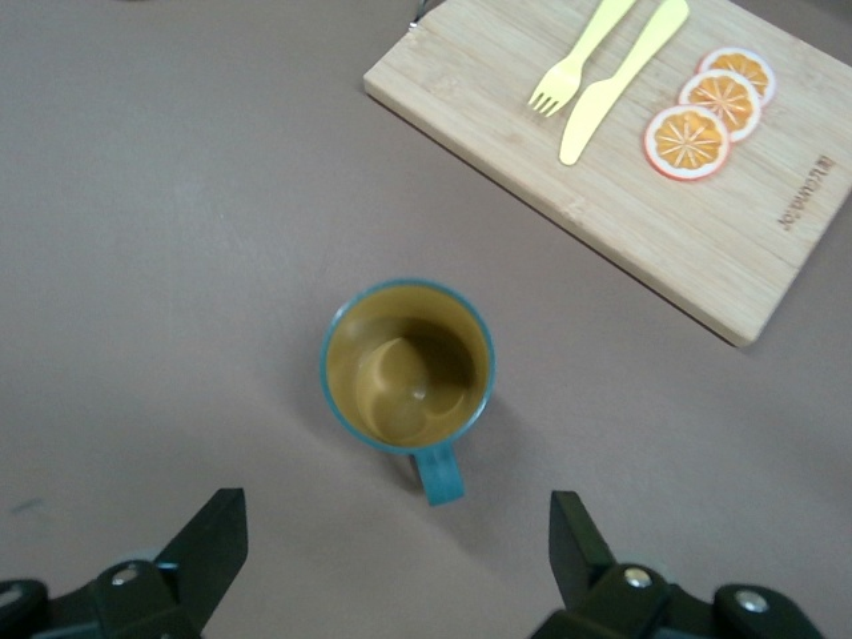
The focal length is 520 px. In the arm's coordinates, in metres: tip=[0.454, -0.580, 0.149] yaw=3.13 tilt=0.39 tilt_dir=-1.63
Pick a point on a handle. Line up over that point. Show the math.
Handle: at (435, 462)
Going straight down, the gripper lands at: (410, 503)
Gap right in the picture ~ 0.015 m
Gap up in the picture ~ 0.020 m
Picture right, in the arm's axes = (cos(yaw), sin(yaw)) = (cos(3.13), sin(3.13)) = (-1.000, 0.012)
Picture up, in the arm's axes = (-sin(yaw), cos(yaw)) = (-0.012, -1.000)
Move = gap right * picture right + gap up * picture up = 0.015 * (-1.000, 0.012) + 0.020 * (-0.012, -1.000) = (-0.015, -0.020) m
Target = tip + move = (0.454, -0.580) + (-0.015, -0.020) = (0.439, -0.600) m
Distance to move = sqrt((-0.015)**2 + (-0.020)**2) = 0.025 m
Lined up to begin with (within 0.02 m)? 0.025 >= 0.02, so no
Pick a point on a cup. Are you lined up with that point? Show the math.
Cup: at (406, 366)
Going straight down, the gripper lands at: (410, 503)
Gap right in the picture ~ -0.002 m
Gap up in the picture ~ 0.084 m
Picture right, in the arm's axes = (cos(yaw), sin(yaw)) = (cos(3.13), sin(3.13)) = (-1.000, 0.012)
Picture up, in the arm's axes = (-sin(yaw), cos(yaw)) = (-0.012, -1.000)
Move = gap right * picture right + gap up * picture up = -0.002 * (-1.000, 0.012) + 0.084 * (-0.012, -1.000) = (0.001, -0.084) m
Target = tip + move = (0.454, -0.580) + (0.001, -0.084) = (0.455, -0.664) m
Distance to move = sqrt(0.001**2 + (-0.084)**2) = 0.084 m
Lined up (within 0.02 m)? 0.084 >= 0.02, so no
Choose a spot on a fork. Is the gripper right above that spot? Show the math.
Fork: at (557, 87)
Going straight down, the gripper lands at: (410, 503)
Gap right in the picture ~ 0.110 m
Gap up in the picture ~ 0.284 m
Picture right, in the arm's axes = (cos(yaw), sin(yaw)) = (cos(3.13), sin(3.13)) = (-1.000, 0.012)
Picture up, in the arm's axes = (-sin(yaw), cos(yaw)) = (-0.012, -1.000)
Move = gap right * picture right + gap up * picture up = 0.110 * (-1.000, 0.012) + 0.284 * (-0.012, -1.000) = (-0.113, -0.283) m
Target = tip + move = (0.454, -0.580) + (-0.113, -0.283) = (0.341, -0.863) m
Distance to move = sqrt((-0.113)**2 + (-0.283)**2) = 0.305 m
Lined up (within 0.02 m)? 0.305 >= 0.02, so no
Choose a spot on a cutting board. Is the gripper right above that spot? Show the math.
Cutting board: at (720, 242)
Going straight down, the gripper lands at: (410, 503)
Gap right in the picture ~ 0.211 m
Gap up in the picture ~ 0.162 m
Picture right, in the arm's axes = (cos(yaw), sin(yaw)) = (cos(3.13), sin(3.13)) = (-1.000, 0.012)
Picture up, in the arm's axes = (-sin(yaw), cos(yaw)) = (-0.012, -1.000)
Move = gap right * picture right + gap up * picture up = 0.211 * (-1.000, 0.012) + 0.162 * (-0.012, -1.000) = (-0.213, -0.159) m
Target = tip + move = (0.454, -0.580) + (-0.213, -0.159) = (0.241, -0.739) m
Distance to move = sqrt((-0.213)**2 + (-0.159)**2) = 0.266 m
Lined up (within 0.02 m)? 0.266 >= 0.02, so no
